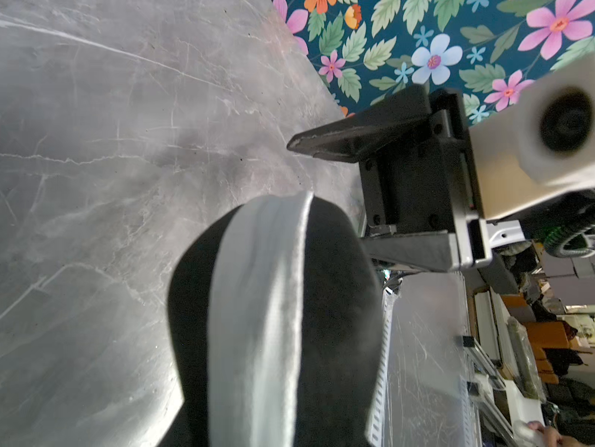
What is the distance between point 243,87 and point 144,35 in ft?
0.444

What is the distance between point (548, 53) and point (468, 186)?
575 mm

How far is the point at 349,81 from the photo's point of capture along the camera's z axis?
63.6cm

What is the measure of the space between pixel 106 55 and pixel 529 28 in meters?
0.679

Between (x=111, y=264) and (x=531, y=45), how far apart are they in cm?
74.3

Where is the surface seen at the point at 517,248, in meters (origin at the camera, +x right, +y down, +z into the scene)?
(0.189, 0.021, 0.241)

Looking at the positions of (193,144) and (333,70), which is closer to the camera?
(193,144)

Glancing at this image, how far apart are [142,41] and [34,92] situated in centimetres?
13.0

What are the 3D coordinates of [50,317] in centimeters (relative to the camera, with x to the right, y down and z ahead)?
(-17.1, 6.1, 15.4)

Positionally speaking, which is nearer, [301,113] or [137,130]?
[137,130]

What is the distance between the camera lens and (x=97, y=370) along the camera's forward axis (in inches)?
6.51

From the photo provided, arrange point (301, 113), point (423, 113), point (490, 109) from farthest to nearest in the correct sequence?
1. point (490, 109)
2. point (301, 113)
3. point (423, 113)

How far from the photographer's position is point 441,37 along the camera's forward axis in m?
0.537

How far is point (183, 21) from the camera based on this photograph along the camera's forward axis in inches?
12.35

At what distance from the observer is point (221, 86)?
0.333m

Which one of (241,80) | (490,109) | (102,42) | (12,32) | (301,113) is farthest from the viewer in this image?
(490,109)

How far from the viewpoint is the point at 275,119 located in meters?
0.401

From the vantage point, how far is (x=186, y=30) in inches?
12.33

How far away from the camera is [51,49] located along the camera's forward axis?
19.4 centimetres

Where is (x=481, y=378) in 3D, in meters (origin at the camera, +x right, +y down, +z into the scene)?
(0.490, 0.390, 0.730)

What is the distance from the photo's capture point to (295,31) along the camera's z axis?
59.2 cm

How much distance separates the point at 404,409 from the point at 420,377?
0.096m

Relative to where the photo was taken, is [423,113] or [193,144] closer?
[423,113]
